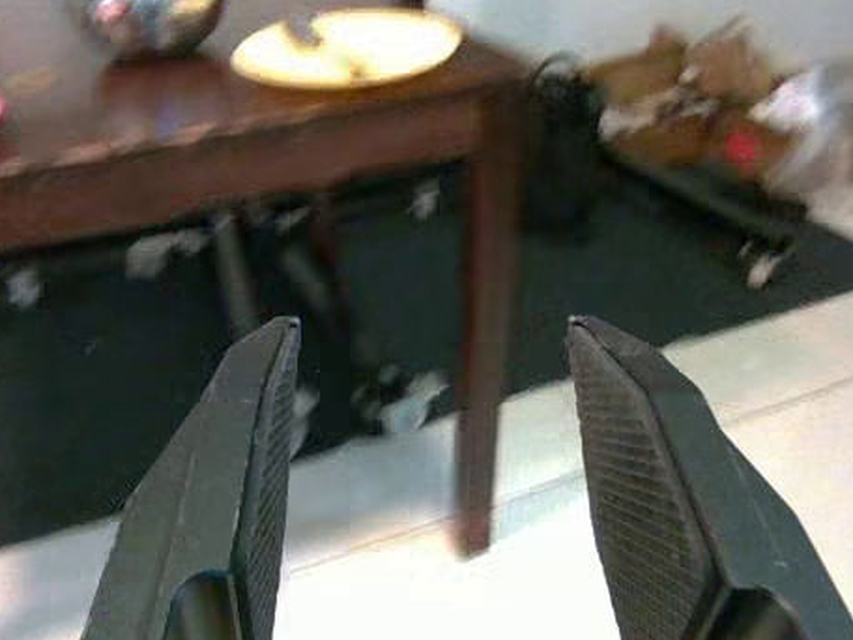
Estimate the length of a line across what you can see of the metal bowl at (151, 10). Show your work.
True size: about 14.3 cm
Opposite edges: (72, 14), (222, 7)
Size in pixels = sqrt((222 - 72)^2 + (14 - 7)^2) = 150 px
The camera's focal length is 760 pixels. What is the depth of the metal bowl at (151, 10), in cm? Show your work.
Depth = focal length * true size / size in pixels = 760 * 14.3 / 150 = 72.5 cm
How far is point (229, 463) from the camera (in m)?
0.08
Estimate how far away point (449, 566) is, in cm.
92.9
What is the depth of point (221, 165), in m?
0.58
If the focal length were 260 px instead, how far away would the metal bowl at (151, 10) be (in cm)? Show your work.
Depth = focal length * true size / size in pixels = 260 * 14.3 / 150 = 24.8 cm
